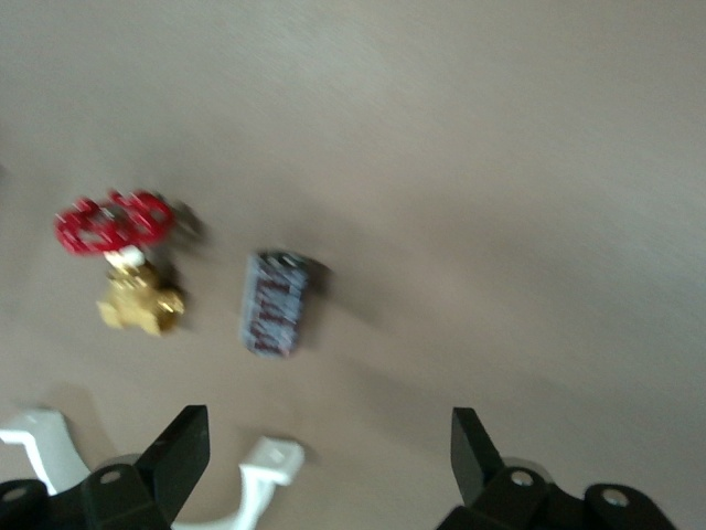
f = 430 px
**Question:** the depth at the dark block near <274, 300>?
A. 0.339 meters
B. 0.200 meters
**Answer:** B

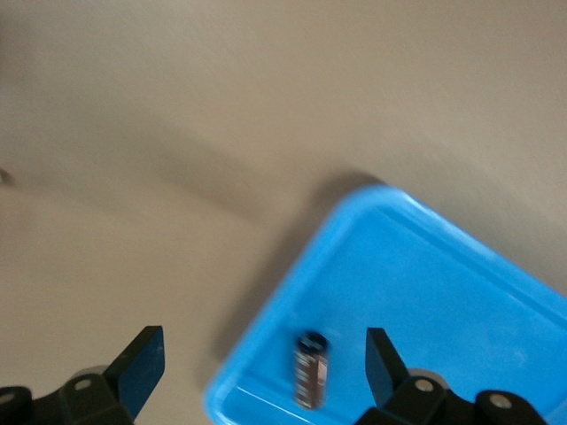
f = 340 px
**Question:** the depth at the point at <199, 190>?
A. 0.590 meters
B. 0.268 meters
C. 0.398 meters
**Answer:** B

